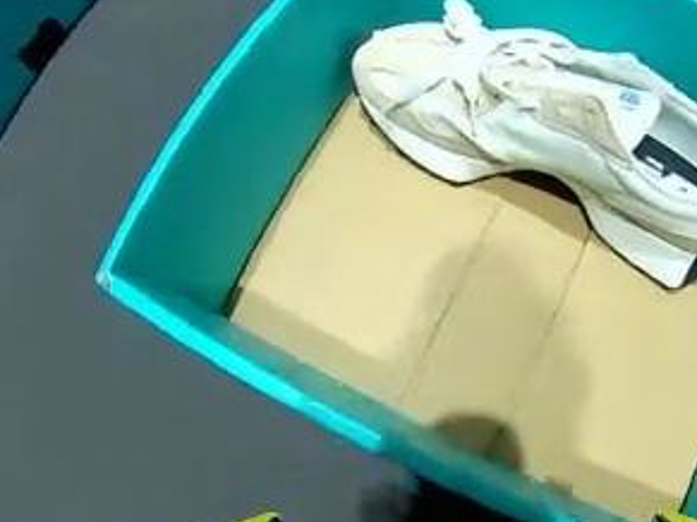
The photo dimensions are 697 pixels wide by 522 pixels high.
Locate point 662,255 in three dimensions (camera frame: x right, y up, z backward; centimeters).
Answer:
(19.8, 1.0, -28.1)

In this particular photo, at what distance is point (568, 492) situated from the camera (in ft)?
0.908

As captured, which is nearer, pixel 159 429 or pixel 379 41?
pixel 379 41

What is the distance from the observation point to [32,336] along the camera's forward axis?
1.307 ft

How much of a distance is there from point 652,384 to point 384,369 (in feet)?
0.597

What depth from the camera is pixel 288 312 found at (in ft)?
1.137

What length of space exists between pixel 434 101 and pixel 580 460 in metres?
0.246

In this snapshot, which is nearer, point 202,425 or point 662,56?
point 662,56

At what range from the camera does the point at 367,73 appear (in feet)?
1.074

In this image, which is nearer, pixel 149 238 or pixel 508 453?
pixel 149 238

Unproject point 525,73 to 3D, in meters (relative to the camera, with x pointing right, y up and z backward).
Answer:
(0.095, 0.111, -0.265)

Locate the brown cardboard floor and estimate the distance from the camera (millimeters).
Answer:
(458,329), 322 millimeters

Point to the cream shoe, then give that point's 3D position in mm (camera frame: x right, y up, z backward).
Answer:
(566, 137), at (112, 69, -247)

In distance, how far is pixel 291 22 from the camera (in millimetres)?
274

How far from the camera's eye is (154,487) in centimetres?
33.9

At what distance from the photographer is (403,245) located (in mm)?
345

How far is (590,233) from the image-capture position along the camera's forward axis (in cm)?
32.3

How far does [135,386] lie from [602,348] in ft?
1.126

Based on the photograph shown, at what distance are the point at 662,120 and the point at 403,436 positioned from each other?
0.251m
